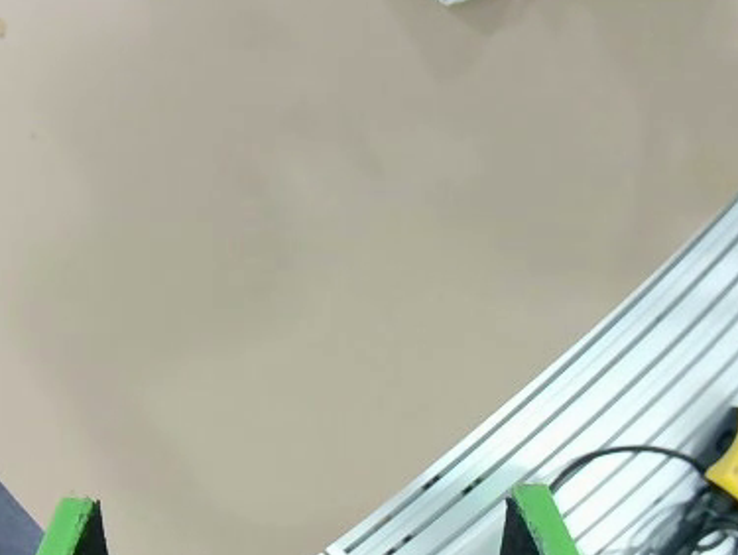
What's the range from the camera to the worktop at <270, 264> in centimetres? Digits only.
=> 52.1
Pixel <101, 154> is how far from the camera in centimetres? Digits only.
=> 51.7
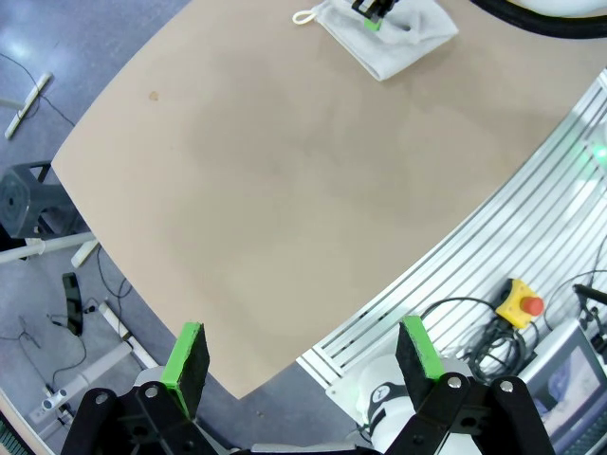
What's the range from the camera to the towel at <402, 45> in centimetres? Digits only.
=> 47.9
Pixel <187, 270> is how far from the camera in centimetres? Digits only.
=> 54.9
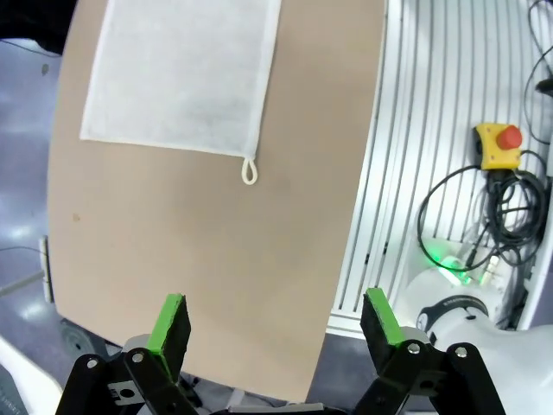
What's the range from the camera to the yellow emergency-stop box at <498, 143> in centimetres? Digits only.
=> 42.5
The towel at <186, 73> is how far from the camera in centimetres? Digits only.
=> 43.8
